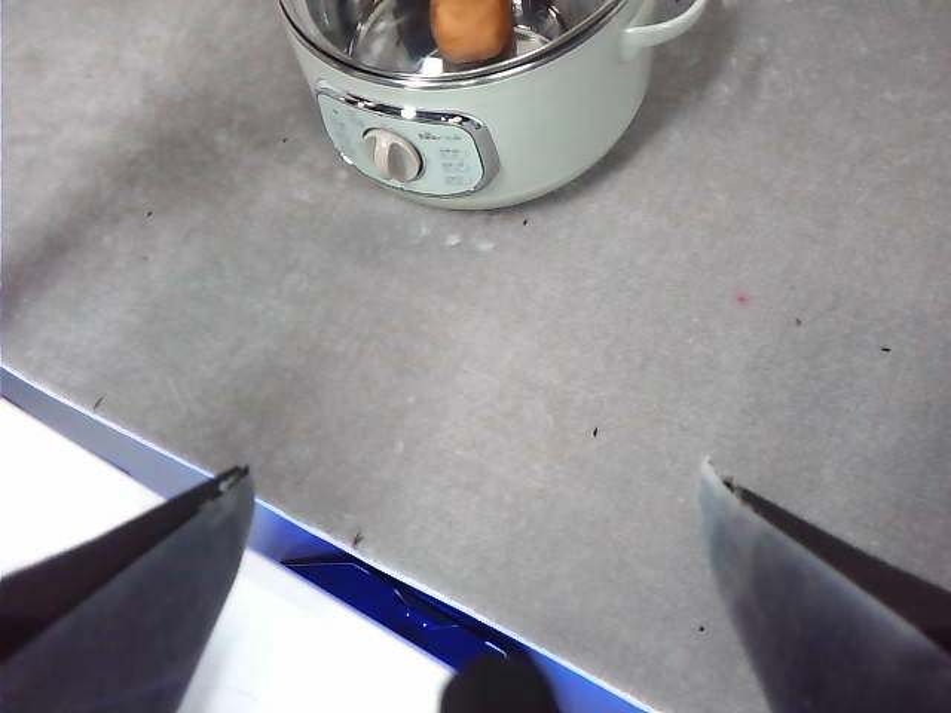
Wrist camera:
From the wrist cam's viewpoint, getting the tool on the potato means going up.
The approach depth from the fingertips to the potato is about 0.373m.
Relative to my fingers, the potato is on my left.
